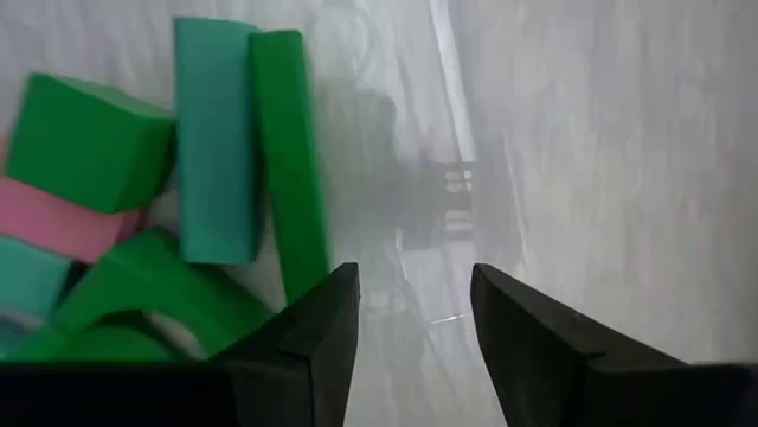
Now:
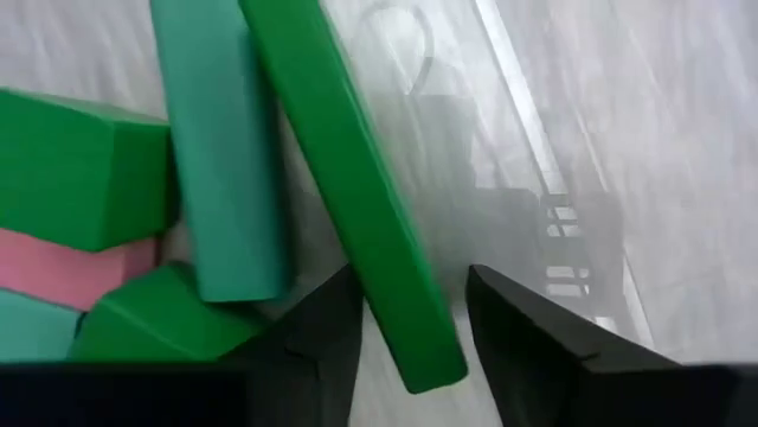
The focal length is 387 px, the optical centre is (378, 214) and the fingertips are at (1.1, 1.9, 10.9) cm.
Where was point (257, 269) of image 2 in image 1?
[232, 241]
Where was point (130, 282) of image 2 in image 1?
[126, 242]
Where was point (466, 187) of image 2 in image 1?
[394, 165]
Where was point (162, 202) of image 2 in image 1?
[157, 180]
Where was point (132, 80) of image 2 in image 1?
[137, 73]
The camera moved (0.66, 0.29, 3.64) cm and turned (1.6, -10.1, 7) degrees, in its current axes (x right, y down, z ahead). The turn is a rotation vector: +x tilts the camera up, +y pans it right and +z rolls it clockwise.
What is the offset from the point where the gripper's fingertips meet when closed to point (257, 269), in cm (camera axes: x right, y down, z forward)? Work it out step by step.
Match in image 1: (232, 241)
Lens distortion: small
Without the rotation = (232, 241) rotated by (-1.6, 10.1, -7) degrees = (310, 263)
Disparity in x = 310 - 257 = 53 px
Pixels from centre = 310 - 378 = -68 px
Depth = (focal length * move right - pixels from centre * move ahead) / disparity = (387 * 0.66 - (-68) * 3.64) / 53 = (255.42 - (-247.52)) / 53 = 502.94 / 53 = 9.5 cm
Right of the camera = (x - centre x) * depth / focal length = (257 - 378) * 9.5 / 387 = -3.0 cm
Down from the camera = (y - centre y) * depth / focal length = (269 - 214) * 9.5 / 387 = 1.4 cm
From the fingertips = (right, down, depth) - fingertips = (-3.0, 1.4, 9.5) - (1.1, 1.9, 10.9) = (-4.1, -0.5, -1.4) cm
Between the fingers? maybe
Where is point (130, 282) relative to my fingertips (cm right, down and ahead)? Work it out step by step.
Match in image 1: (126, 242)
Lens distortion: small
Without the rotation = (126, 242) rotated by (-1.6, 10.1, -7) degrees = (218, 274)
Disparity in x = 218 - 130 = 88 px
Pixels from centre = 218 - 378 = -160 px
Depth = (focal length * move right - pixels from centre * move ahead) / disparity = (387 * 0.66 - (-160) * 3.64) / 88 = (255.42 - (-582.4)) / 88 = 837.82 / 88 = 9.5 cm
Right of the camera = (x - centre x) * depth / focal length = (130 - 378) * 9.5 / 387 = -6.1 cm
Down from the camera = (y - centre y) * depth / focal length = (282 - 214) * 9.5 / 387 = 1.7 cm
From the fingertips = (right, down, depth) - fingertips = (-6.1, 1.7, 9.5) - (1.1, 1.9, 10.9) = (-7.2, -0.2, -1.4) cm
Between the fingers? no
